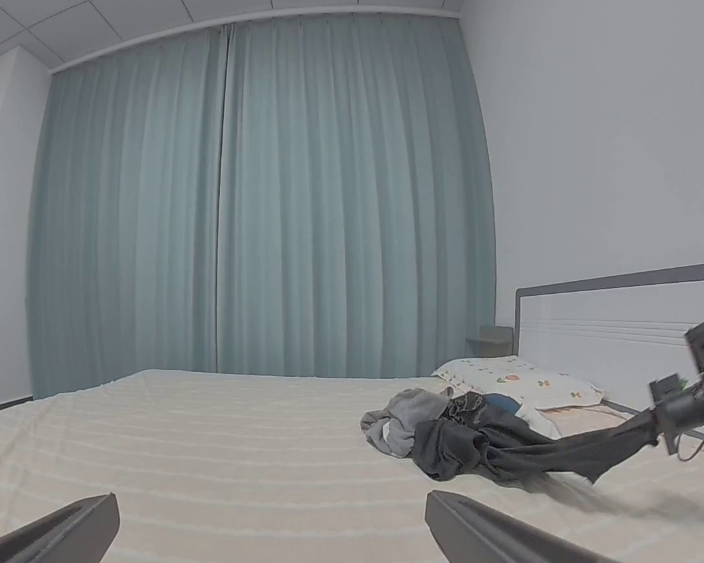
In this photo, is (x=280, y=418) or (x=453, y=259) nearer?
(x=280, y=418)

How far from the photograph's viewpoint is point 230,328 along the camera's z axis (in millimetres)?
1880

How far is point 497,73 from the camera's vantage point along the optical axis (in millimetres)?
1894

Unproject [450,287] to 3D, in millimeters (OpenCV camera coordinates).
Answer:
(590, 24, 2036)

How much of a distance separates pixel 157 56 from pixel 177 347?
224.2 cm

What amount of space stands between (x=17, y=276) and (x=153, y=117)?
1572 millimetres

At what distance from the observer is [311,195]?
201.3 centimetres

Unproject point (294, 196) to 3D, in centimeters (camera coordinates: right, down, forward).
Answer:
(-32.9, -51.5, 200.5)

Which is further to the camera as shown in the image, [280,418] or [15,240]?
[15,240]

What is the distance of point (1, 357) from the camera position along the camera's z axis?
1.504m

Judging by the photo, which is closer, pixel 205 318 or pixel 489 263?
pixel 205 318

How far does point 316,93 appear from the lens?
2.107m

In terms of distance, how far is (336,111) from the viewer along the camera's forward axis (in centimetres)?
209.8

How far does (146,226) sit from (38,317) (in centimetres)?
115.2

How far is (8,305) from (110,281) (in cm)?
89.8

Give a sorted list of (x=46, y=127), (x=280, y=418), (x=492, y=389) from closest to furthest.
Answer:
(x=280, y=418) < (x=492, y=389) < (x=46, y=127)

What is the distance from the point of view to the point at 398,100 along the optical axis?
2.142m

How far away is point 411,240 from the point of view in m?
2.031

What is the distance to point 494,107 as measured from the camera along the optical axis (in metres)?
1.994

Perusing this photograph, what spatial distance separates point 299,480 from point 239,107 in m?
2.249

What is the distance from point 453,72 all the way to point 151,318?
2607 millimetres

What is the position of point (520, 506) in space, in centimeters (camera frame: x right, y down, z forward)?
(29.7, 35.0, 46.5)

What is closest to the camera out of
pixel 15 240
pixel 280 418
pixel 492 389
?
pixel 280 418
